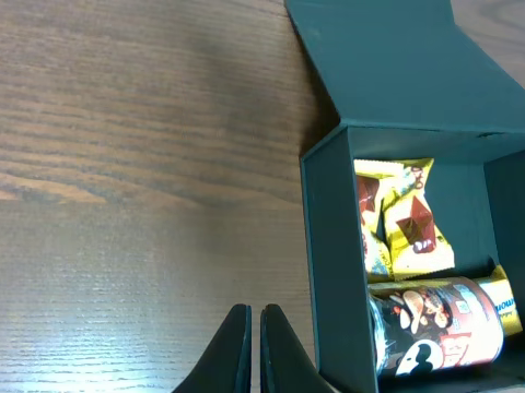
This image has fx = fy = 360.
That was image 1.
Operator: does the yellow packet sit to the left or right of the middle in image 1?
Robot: right
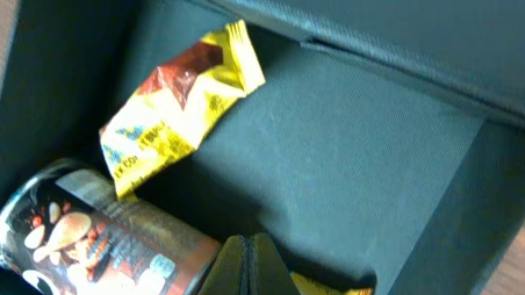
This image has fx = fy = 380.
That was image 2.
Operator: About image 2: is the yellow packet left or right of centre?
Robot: left
